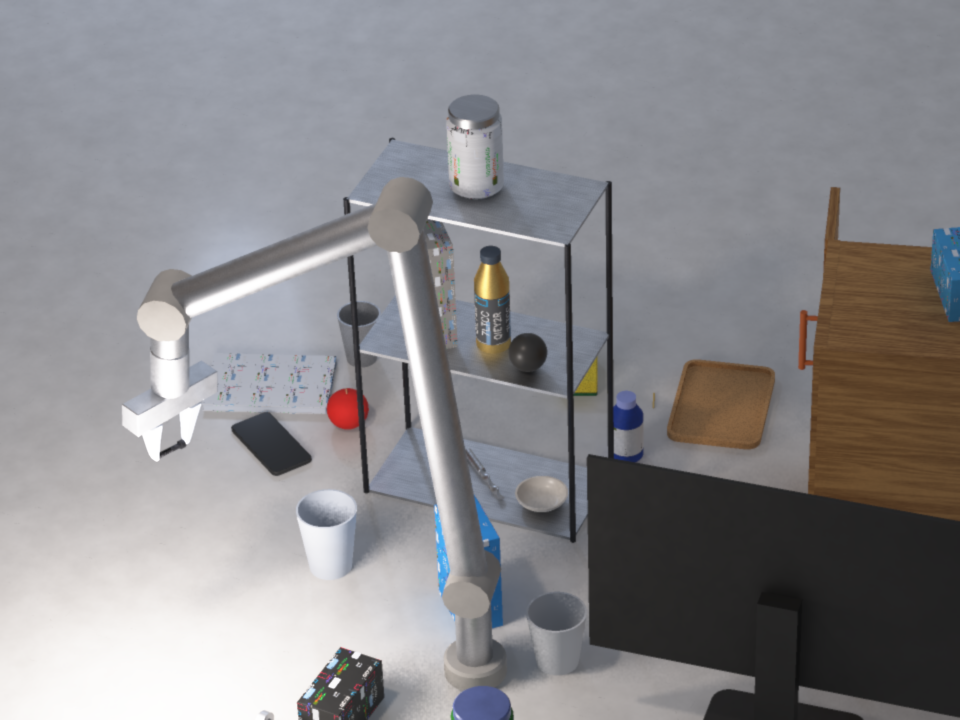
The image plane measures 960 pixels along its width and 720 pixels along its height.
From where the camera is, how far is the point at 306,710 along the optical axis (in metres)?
4.399

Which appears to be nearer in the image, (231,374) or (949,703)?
(949,703)

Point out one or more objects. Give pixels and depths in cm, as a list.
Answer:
- tray (721,404): 500.7 cm

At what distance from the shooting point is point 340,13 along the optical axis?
19.656 ft

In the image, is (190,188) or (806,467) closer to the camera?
(806,467)

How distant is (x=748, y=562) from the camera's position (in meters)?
4.215

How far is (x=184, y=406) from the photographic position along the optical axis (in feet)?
14.313

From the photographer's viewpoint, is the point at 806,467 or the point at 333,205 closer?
the point at 806,467

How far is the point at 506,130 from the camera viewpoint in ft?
18.553

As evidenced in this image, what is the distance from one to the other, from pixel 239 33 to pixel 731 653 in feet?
6.771

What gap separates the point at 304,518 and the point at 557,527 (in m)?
0.382

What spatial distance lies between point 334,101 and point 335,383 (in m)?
0.831

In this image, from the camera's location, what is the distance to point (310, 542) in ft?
15.299

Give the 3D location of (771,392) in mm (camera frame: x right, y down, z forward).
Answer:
(457, 51, 5018)

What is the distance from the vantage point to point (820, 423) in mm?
4348

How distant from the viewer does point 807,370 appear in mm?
5074

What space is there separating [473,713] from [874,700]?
537 mm

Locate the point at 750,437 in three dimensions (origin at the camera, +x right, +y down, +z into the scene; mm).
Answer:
(417, 119, 4939)
